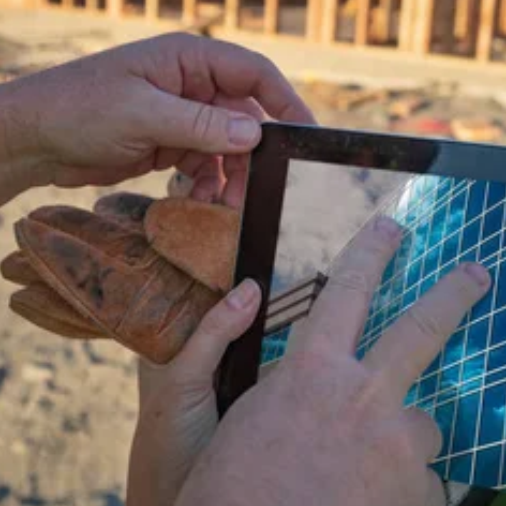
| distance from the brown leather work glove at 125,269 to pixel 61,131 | 10.8 centimeters |
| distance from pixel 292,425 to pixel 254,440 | 1.7 centimeters |
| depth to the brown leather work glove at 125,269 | 68.2 centimeters |
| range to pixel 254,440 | 53.9 centimeters |
